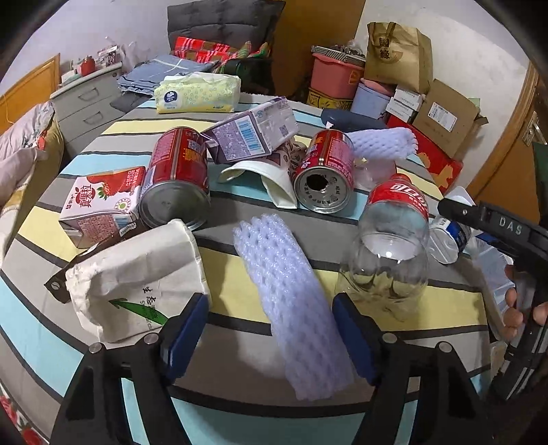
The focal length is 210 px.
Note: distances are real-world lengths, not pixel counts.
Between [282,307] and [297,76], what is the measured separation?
1.106 metres

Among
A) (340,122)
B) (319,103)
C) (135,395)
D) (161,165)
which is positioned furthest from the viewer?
(319,103)

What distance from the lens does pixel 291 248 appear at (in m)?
0.138

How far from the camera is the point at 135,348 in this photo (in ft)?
0.202

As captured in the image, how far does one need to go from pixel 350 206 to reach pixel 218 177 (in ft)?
0.421

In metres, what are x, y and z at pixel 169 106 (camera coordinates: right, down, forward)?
(-0.163, -0.213, 0.255)

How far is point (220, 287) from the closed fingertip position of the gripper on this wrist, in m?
0.033

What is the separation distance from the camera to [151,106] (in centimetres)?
28.3

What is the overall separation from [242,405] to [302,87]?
119.2cm

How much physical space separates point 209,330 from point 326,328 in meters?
0.067

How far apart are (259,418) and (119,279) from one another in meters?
0.109

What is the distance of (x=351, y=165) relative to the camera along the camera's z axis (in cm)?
16.3

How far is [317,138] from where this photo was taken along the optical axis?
0.185 metres

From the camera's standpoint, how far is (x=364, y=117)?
0.317 meters

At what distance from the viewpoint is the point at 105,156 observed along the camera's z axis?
7.44 inches

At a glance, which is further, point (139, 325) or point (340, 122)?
point (340, 122)

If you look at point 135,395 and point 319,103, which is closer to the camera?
point 135,395

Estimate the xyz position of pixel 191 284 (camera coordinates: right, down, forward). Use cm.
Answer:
(-4.5, 2.5, 11.2)

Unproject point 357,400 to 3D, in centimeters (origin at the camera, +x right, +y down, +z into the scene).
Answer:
(5.5, 10.1, 9.7)

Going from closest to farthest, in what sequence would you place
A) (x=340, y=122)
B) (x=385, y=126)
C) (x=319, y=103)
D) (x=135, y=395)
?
(x=135, y=395) < (x=340, y=122) < (x=385, y=126) < (x=319, y=103)

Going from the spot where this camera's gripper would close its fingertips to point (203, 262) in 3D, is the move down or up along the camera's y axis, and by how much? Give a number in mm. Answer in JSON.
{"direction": "up", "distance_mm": 20}

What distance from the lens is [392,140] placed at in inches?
6.16

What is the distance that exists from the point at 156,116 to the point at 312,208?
0.291 metres

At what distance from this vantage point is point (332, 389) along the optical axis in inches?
3.61

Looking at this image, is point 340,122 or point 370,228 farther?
point 340,122

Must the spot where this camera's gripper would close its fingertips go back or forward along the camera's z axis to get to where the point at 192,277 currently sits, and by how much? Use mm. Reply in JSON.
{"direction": "back", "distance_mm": 18}

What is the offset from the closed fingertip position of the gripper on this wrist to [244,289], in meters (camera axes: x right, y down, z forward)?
(-0.017, -0.004, 0.001)
